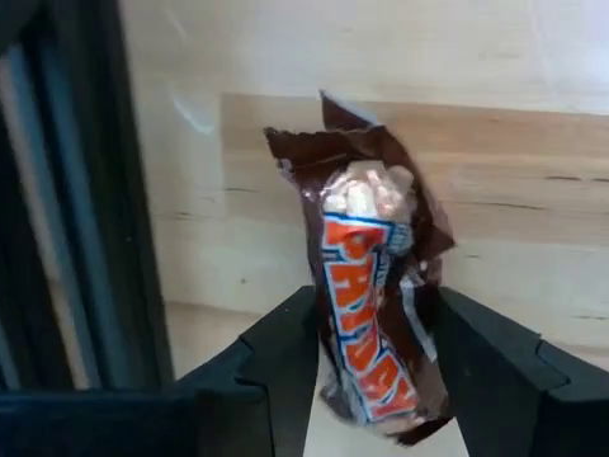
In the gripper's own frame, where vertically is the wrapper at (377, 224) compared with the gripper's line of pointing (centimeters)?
Should be 2.9cm up.
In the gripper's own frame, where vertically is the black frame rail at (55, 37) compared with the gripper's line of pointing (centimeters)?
Should be 6.6cm up.
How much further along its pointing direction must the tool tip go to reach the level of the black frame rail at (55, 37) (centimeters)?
0.9cm ahead.
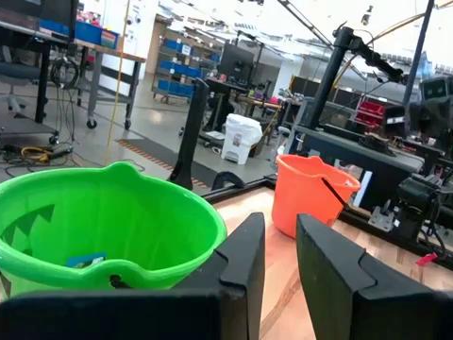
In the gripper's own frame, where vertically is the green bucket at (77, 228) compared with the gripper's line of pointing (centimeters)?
Should be 8.2cm down.
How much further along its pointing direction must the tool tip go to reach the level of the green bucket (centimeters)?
13.9cm ahead.
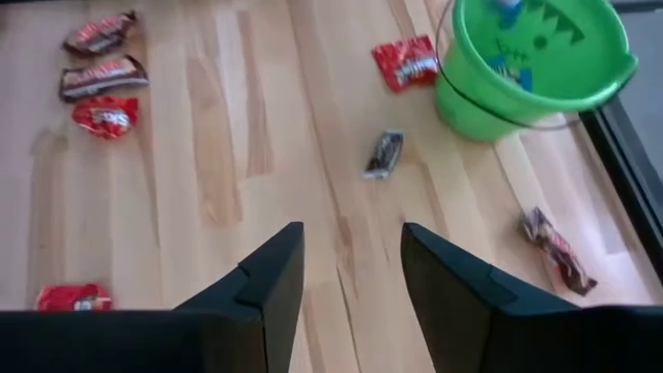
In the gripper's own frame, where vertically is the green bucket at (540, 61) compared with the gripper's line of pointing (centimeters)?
Should be 5.2cm up.
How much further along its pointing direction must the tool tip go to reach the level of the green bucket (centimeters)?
32.1cm ahead.
